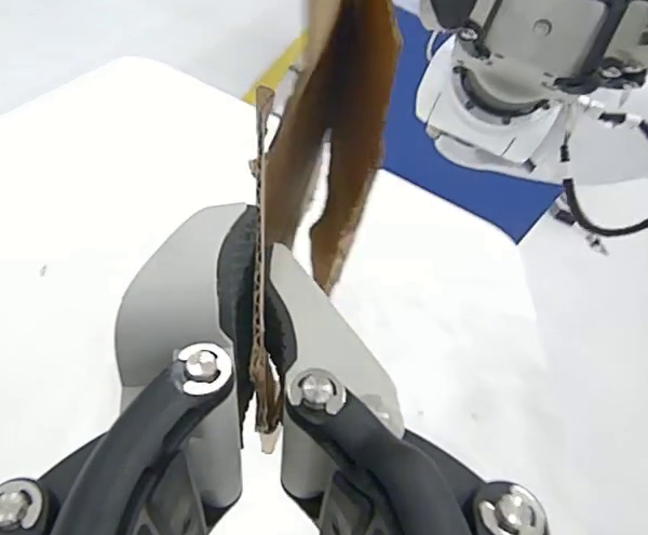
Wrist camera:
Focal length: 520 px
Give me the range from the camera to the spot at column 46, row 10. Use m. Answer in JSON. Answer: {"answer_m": 2.214}
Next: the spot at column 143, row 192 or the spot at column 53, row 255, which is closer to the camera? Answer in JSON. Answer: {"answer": "spot at column 53, row 255"}
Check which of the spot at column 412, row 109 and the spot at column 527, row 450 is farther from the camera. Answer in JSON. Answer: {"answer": "spot at column 412, row 109"}
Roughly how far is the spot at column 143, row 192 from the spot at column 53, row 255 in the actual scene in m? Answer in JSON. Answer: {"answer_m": 0.122}
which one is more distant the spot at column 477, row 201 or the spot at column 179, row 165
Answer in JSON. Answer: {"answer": "spot at column 477, row 201"}
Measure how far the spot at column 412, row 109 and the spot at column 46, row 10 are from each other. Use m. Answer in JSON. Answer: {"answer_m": 2.003}
